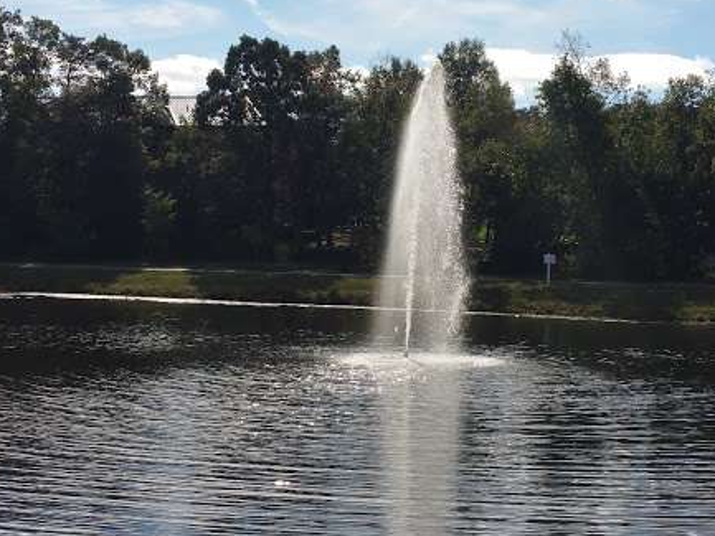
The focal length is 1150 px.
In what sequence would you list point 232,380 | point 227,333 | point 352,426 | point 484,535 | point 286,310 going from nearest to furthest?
point 484,535 → point 352,426 → point 232,380 → point 227,333 → point 286,310

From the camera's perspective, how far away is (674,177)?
71.4m

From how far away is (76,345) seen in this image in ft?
135

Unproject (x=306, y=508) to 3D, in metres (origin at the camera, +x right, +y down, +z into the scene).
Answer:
(-0.82, 3.89, 18.61)

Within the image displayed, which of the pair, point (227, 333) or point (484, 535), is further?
point (227, 333)

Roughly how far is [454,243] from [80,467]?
159ft

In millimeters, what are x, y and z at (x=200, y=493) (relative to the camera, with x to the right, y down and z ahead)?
(-2634, 3813, 19529)

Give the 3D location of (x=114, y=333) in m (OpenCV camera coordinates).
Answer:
(-9.52, 2.59, 45.58)

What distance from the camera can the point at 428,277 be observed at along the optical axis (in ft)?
206

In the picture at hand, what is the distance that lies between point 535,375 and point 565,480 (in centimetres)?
1434

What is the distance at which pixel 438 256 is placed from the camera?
6024cm

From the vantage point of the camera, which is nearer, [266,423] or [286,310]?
[266,423]

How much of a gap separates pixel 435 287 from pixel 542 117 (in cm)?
1830

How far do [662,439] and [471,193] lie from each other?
51.7 meters

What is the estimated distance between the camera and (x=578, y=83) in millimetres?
72926

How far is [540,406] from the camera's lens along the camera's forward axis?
2927 cm

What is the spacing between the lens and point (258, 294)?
6520 cm

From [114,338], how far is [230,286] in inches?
911

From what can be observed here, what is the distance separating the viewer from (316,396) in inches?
1187

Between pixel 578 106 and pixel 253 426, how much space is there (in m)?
51.9

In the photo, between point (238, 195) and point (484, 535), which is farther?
point (238, 195)

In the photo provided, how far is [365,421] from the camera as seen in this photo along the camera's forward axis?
1046 inches

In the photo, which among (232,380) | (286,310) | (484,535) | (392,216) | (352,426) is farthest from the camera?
(392,216)
